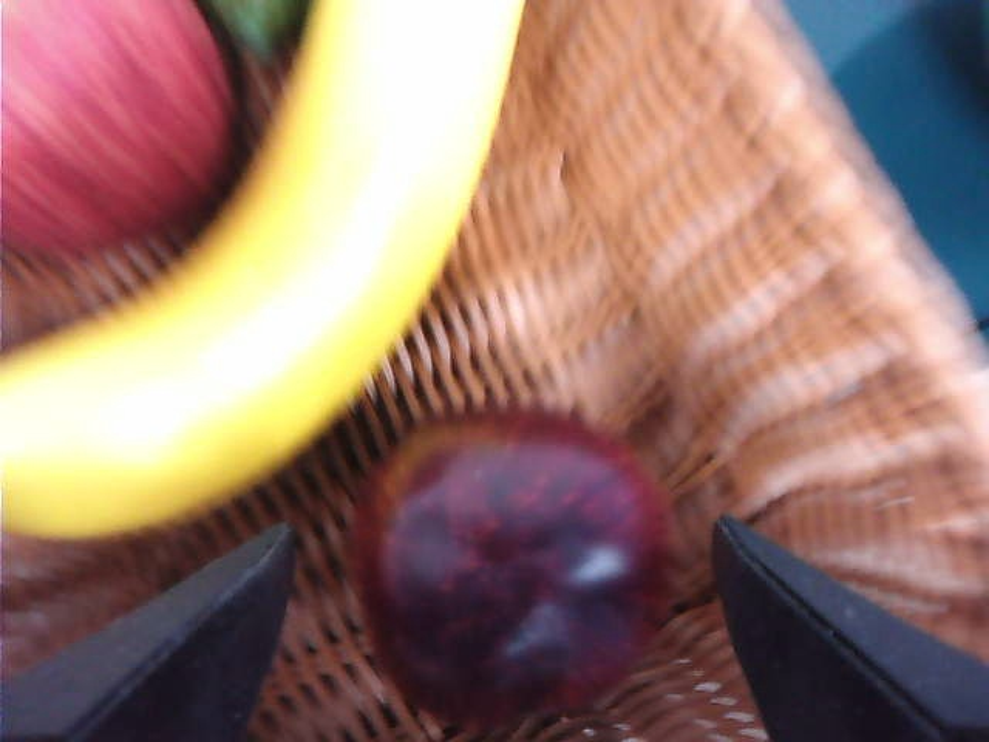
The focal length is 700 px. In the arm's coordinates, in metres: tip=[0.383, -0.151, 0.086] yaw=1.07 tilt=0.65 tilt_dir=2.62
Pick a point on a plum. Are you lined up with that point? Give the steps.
Plum: at (510, 571)
Going straight down, the gripper lands at: (511, 540)
Error right in the image ~ -0.001 m
Error up in the image ~ -0.005 m
Image right, in the arm's axes = (cos(yaw), sin(yaw)) = (cos(1.07), sin(1.07)) = (0.480, 0.877)
Image up, in the arm's axes = (-sin(yaw), cos(yaw)) = (-0.877, 0.480)
Move = error right * image right + error up * image up = -0.001 * (0.480, 0.877) + (-0.005) * (-0.877, 0.480) = (0.004, -0.003) m
Target = tip + move = (0.383, -0.151) + (0.004, -0.003) = (0.387, -0.154) m
Distance to move = sqrt(0.004**2 + (-0.003)**2) = 0.005 m
Lined up (within 0.02 m)? 0.005 < 0.02, so yes
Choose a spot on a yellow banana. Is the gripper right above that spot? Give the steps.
Yellow banana: at (261, 309)
Going straight down, the gripper lands at: (511, 540)
Error right in the image ~ -0.048 m
Error up in the image ~ 0.044 m
Image right, in the arm's axes = (cos(yaw), sin(yaw)) = (cos(1.07), sin(1.07)) = (0.480, 0.877)
Image up, in the arm's axes = (-sin(yaw), cos(yaw)) = (-0.877, 0.480)
Move = error right * image right + error up * image up = -0.048 * (0.480, 0.877) + 0.044 * (-0.877, 0.480) = (-0.062, -0.021) m
Target = tip + move = (0.383, -0.151) + (-0.062, -0.021) = (0.321, -0.172) m
Distance to move = sqrt((-0.062)**2 + (-0.021)**2) = 0.065 m
Lined up (within 0.02 m)? 0.065 >= 0.02, so no
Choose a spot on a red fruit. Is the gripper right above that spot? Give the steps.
Red fruit: at (93, 125)
Going straight down, the gripper lands at: (511, 540)
Error right in the image ~ -0.076 m
Error up in the image ~ 0.074 m
Image right, in the arm's axes = (cos(yaw), sin(yaw)) = (cos(1.07), sin(1.07)) = (0.480, 0.877)
Image up, in the arm's axes = (-sin(yaw), cos(yaw)) = (-0.877, 0.480)
Move = error right * image right + error up * image up = -0.076 * (0.480, 0.877) + 0.074 * (-0.877, 0.480) = (-0.101, -0.031) m
Target = tip + move = (0.383, -0.151) + (-0.101, -0.031) = (0.282, -0.182) m
Distance to move = sqrt((-0.101)**2 + (-0.031)**2) = 0.106 m
Lined up (within 0.02 m)? 0.106 >= 0.02, so no
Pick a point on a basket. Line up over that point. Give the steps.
Basket: at (742, 309)
Going straight down, the gripper lands at: (511, 540)
Error right in the image ~ 0.052 m
Error up in the image ~ 0.050 m
Image right, in the arm's axes = (cos(yaw), sin(yaw)) = (cos(1.07), sin(1.07)) = (0.480, 0.877)
Image up, in the arm's axes = (-sin(yaw), cos(yaw)) = (-0.877, 0.480)
Move = error right * image right + error up * image up = 0.052 * (0.480, 0.877) + 0.050 * (-0.877, 0.480) = (-0.019, 0.070) m
Target = tip + move = (0.383, -0.151) + (-0.019, 0.070) = (0.364, -0.081) m
Distance to move = sqrt((-0.019)**2 + 0.070**2) = 0.073 m
Lined up before the move (within 0.02 m)? 0.073 >= 0.02, so no
